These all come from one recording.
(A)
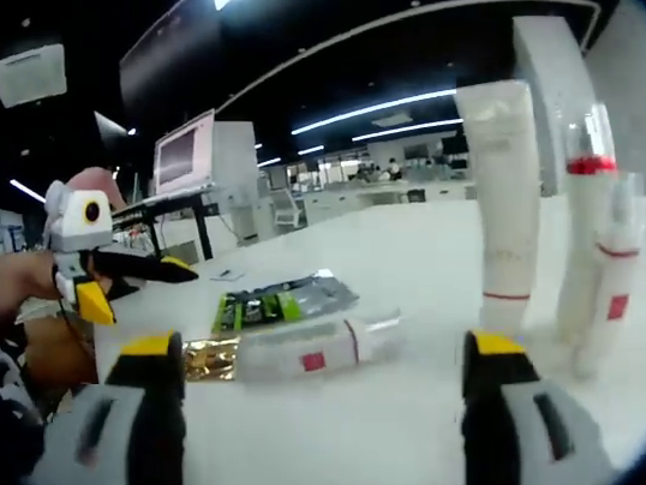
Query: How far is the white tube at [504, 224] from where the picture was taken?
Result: 14 cm
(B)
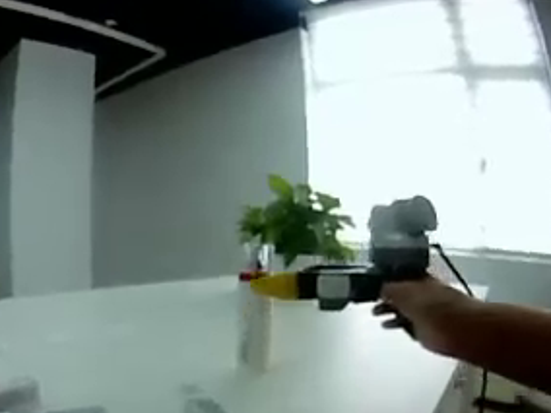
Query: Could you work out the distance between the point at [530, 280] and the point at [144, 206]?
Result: 312 cm
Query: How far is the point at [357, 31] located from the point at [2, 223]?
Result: 288 cm
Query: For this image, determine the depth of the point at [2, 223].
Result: 249 cm
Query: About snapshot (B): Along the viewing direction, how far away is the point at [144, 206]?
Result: 360 cm
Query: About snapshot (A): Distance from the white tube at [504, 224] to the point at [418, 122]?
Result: 506 cm
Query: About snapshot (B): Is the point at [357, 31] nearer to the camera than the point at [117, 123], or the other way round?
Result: The point at [357, 31]
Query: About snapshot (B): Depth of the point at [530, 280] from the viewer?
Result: 207 cm
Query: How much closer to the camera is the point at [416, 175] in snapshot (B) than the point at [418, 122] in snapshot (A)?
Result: 176 cm
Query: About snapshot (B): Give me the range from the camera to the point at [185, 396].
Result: 41 cm
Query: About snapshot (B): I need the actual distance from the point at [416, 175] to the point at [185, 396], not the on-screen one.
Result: 236 cm
